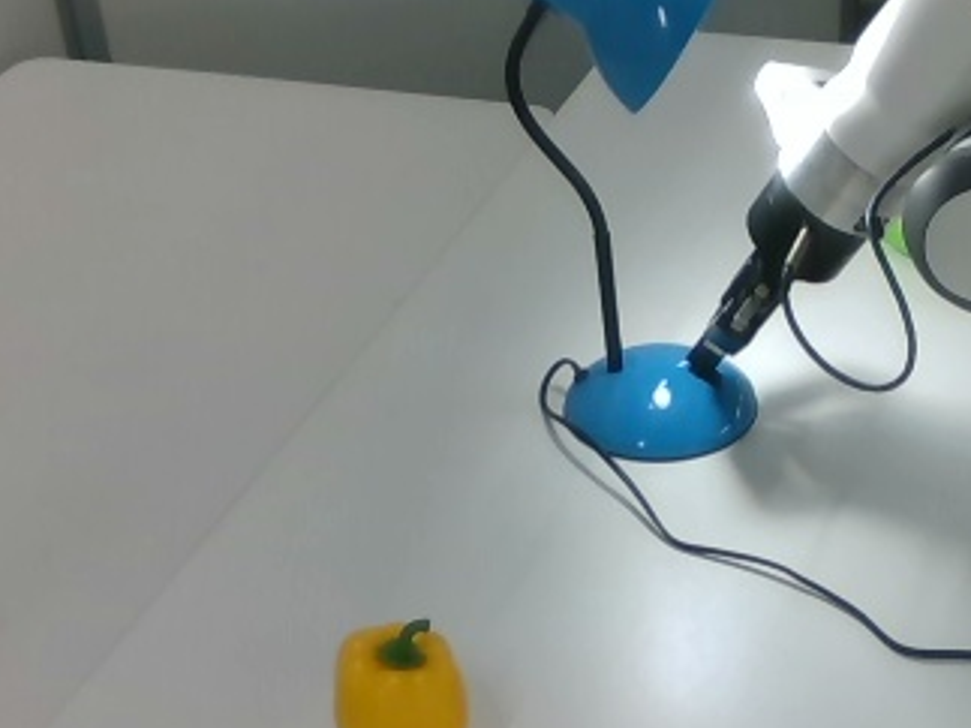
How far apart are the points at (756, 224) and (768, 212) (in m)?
0.014
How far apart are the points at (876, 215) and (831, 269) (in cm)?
6.0
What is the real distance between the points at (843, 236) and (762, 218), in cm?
5.4
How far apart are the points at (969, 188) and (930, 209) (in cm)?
2.7
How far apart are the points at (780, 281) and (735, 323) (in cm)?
4.0
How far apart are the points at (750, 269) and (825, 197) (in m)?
0.099
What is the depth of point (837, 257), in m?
1.183
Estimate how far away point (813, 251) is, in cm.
117.6
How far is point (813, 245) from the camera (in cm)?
117.2
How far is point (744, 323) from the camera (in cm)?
120.6
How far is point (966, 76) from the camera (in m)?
1.061
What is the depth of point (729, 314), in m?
1.206
